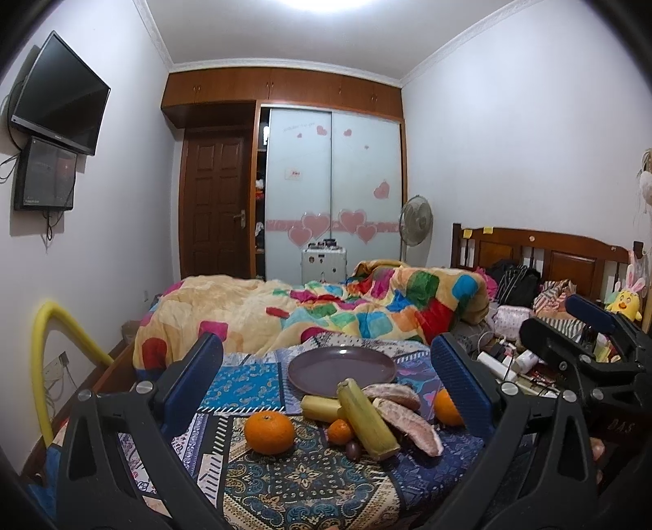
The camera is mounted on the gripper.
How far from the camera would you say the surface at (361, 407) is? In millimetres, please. 258 millimetres
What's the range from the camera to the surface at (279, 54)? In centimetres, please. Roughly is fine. 178 centimetres
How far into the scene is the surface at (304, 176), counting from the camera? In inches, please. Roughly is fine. 88 inches
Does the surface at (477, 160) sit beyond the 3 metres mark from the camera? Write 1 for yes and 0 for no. 0
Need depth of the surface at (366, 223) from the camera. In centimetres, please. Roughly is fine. 242 centimetres
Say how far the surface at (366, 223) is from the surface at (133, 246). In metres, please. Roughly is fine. 2.15 metres
